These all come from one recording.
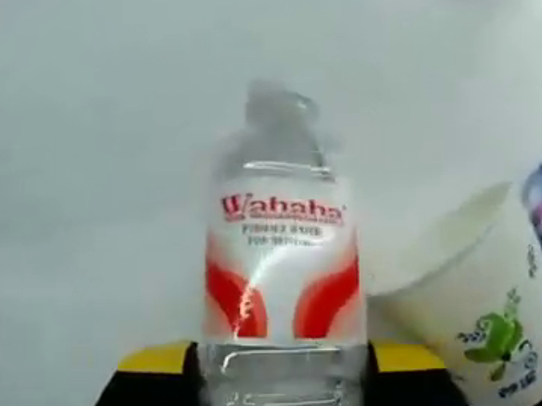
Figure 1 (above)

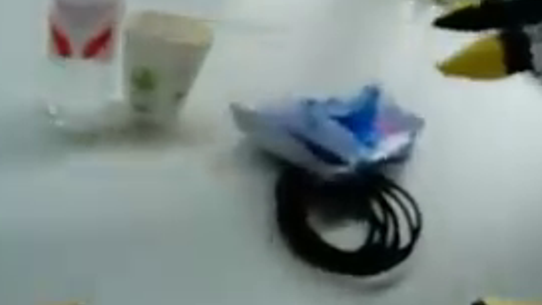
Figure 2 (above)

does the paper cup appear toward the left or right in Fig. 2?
left
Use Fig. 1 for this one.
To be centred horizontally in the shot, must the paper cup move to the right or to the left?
left
